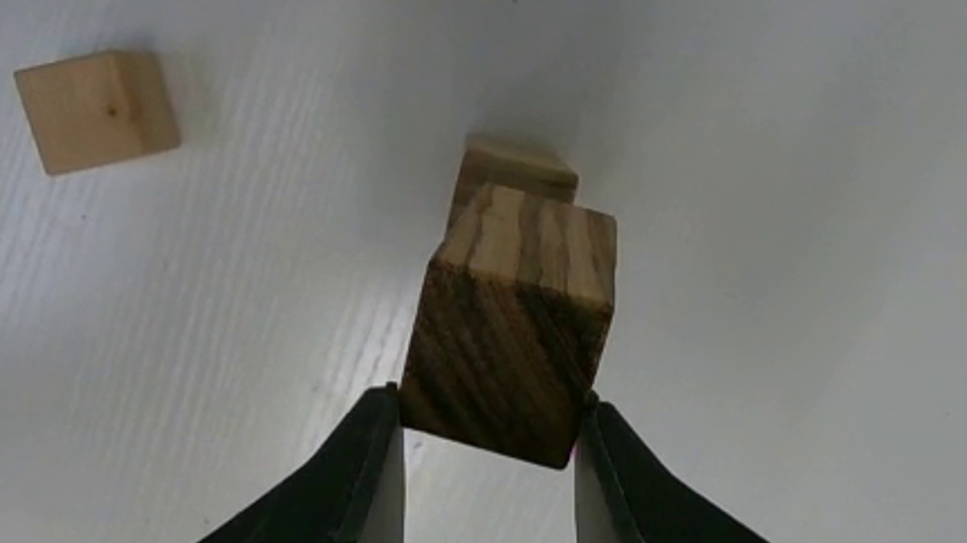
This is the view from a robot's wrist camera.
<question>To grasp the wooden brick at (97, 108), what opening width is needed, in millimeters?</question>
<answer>about 38 mm</answer>
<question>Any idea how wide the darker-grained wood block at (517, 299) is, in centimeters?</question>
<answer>about 2.8 cm</answer>
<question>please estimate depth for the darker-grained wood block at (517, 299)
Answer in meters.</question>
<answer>about 0.133 m</answer>
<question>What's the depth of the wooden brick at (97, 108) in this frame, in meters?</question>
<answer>about 0.241 m</answer>
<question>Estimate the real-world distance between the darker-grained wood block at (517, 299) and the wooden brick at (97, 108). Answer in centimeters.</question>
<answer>about 16.5 cm</answer>
